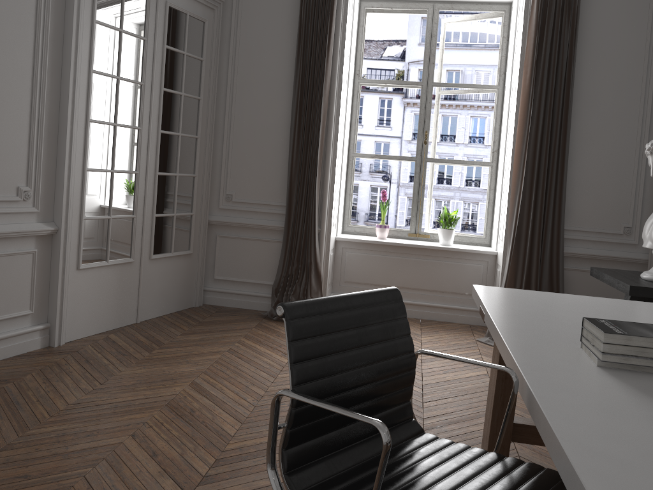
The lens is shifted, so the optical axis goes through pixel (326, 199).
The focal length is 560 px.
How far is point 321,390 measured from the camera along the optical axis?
1.39 metres

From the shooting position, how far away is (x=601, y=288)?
4643mm

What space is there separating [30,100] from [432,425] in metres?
3.01

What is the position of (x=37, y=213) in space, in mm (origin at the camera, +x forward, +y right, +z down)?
(3576, -1835, 90)

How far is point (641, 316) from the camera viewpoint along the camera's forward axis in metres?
2.42

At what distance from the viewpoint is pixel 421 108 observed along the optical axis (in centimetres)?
549

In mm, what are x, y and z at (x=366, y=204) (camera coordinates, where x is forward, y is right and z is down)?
(8448, 597, 79)

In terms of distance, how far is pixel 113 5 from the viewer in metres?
3.92

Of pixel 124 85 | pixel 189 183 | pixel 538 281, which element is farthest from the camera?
pixel 189 183

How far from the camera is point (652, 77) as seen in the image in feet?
14.9

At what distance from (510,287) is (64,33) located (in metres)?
3.82

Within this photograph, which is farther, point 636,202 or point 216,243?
point 216,243

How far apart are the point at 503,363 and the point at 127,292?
2939mm

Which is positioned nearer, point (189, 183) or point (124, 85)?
point (124, 85)

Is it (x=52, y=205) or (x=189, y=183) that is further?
(x=189, y=183)

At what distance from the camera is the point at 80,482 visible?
2172 millimetres

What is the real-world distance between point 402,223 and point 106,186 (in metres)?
5.18

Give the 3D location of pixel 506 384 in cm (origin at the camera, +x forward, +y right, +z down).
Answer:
(242, 77, 79)

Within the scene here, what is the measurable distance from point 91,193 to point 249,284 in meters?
1.75

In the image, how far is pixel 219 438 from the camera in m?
2.61

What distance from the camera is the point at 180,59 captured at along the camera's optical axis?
4605 mm

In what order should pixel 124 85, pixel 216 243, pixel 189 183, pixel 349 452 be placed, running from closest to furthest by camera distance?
1. pixel 349 452
2. pixel 124 85
3. pixel 189 183
4. pixel 216 243

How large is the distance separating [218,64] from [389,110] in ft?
12.7
